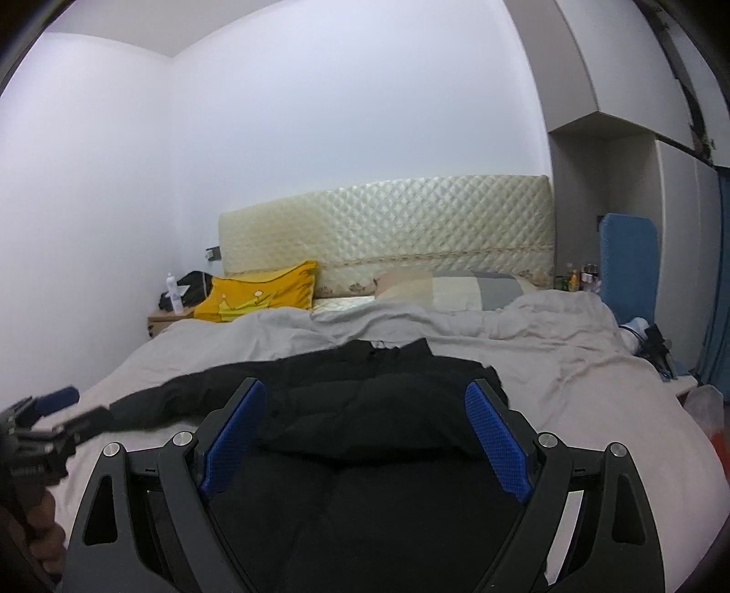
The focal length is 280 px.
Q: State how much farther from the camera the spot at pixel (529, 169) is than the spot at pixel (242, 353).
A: 31.6cm
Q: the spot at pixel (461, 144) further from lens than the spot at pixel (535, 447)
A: Yes
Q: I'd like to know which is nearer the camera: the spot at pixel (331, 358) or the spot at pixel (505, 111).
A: The spot at pixel (331, 358)
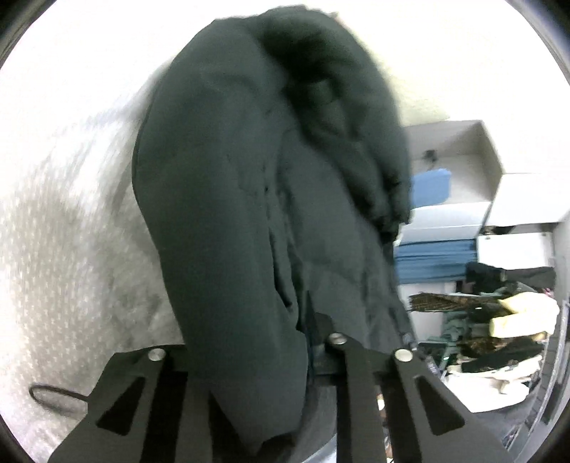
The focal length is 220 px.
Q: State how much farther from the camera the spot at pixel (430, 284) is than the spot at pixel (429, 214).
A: 50.6cm
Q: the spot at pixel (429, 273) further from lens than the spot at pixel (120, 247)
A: Yes
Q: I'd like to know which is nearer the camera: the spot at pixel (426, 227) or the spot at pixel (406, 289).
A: The spot at pixel (426, 227)
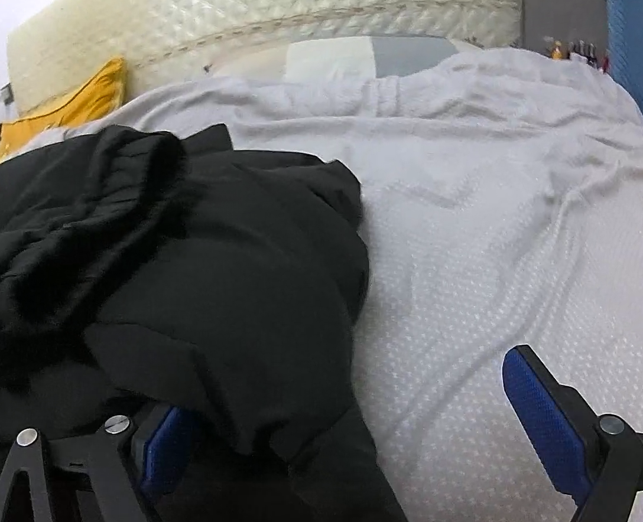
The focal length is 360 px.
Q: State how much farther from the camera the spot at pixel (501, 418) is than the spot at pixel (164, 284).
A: 3.0cm
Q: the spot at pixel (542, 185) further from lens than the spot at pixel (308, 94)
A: No
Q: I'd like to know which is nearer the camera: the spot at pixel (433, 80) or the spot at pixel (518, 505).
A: The spot at pixel (518, 505)
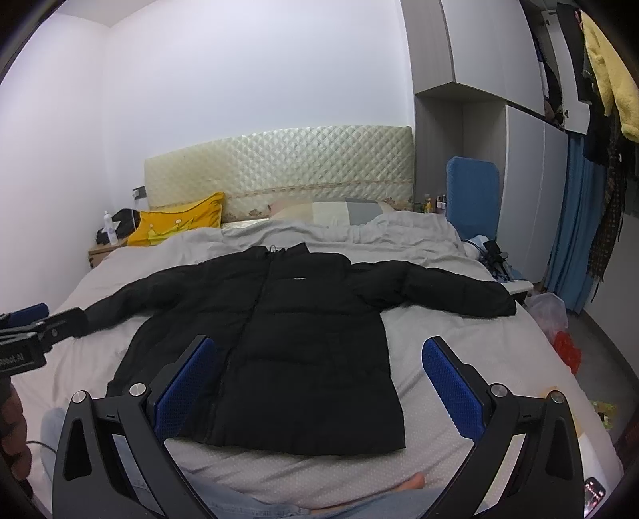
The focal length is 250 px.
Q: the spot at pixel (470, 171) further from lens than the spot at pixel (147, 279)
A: Yes
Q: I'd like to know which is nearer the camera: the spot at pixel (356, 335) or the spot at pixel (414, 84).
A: The spot at pixel (356, 335)
